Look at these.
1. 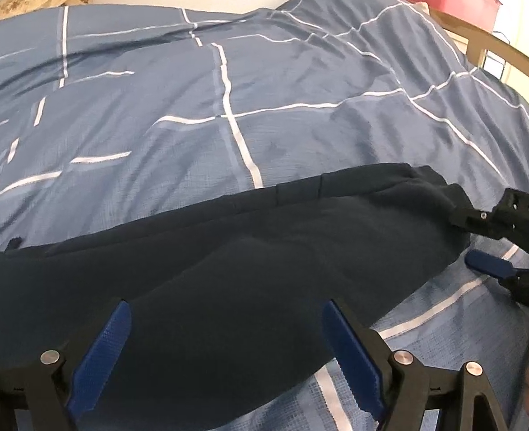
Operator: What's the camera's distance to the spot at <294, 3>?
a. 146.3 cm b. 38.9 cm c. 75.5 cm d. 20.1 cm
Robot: c
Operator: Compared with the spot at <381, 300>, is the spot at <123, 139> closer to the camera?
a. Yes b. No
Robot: b
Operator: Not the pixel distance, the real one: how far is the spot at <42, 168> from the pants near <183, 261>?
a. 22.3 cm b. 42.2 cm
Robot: a
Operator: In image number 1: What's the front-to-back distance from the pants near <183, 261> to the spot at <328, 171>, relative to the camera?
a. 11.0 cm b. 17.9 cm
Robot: a
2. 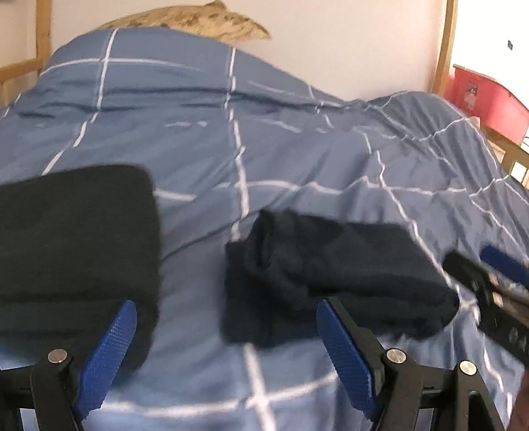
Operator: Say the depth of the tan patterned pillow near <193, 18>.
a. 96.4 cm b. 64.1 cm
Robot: b
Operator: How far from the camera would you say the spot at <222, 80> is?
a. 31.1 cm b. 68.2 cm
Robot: b
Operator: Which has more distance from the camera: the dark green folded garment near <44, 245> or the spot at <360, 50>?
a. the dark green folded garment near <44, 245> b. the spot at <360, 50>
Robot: b
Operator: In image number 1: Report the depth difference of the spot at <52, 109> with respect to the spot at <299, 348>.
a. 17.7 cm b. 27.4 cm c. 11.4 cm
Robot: a
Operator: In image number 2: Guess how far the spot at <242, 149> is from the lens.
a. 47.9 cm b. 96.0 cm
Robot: a
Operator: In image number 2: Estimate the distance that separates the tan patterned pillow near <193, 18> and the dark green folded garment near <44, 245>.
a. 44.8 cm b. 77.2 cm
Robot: b
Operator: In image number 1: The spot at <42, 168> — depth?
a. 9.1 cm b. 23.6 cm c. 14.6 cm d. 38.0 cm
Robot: b
